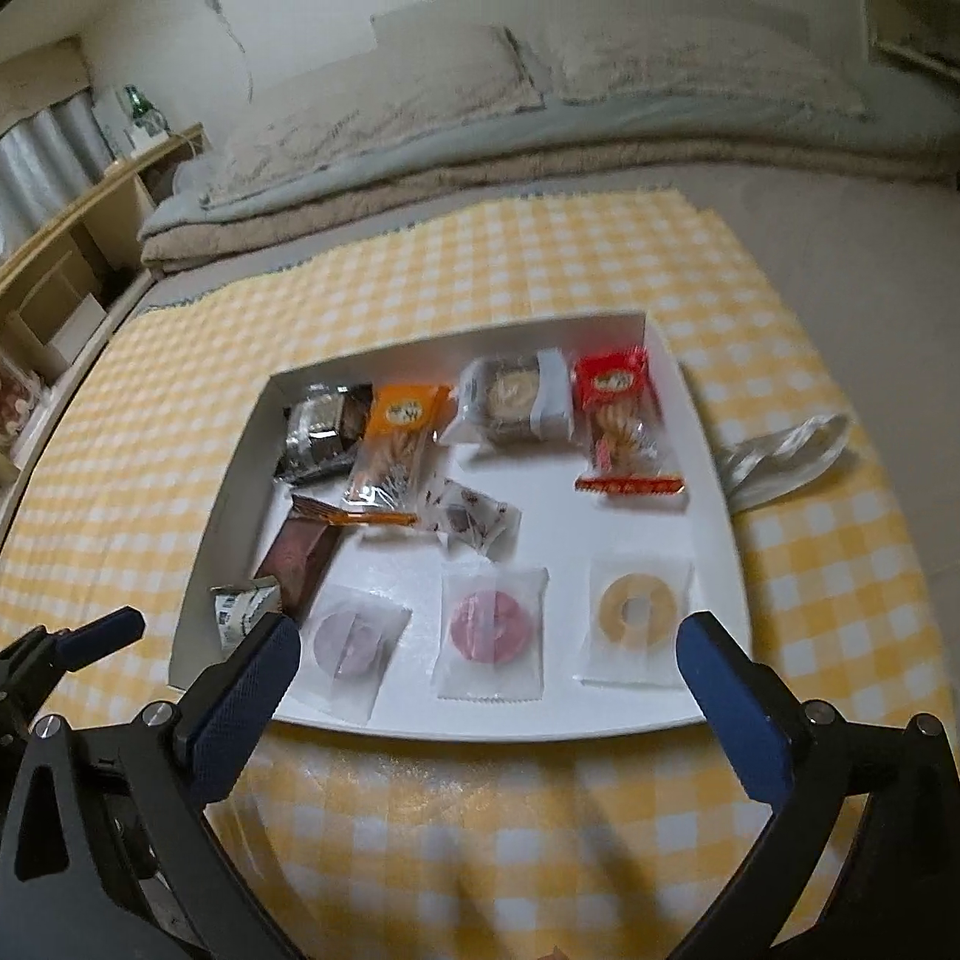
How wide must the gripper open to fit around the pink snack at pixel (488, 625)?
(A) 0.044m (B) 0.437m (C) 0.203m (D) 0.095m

A

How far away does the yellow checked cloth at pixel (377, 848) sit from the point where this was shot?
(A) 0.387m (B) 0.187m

B

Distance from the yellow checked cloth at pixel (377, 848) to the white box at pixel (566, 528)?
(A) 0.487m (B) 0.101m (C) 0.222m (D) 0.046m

C

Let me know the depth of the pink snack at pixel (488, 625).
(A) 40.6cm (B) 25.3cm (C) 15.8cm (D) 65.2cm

B

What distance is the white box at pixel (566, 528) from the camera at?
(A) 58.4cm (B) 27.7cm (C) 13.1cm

B

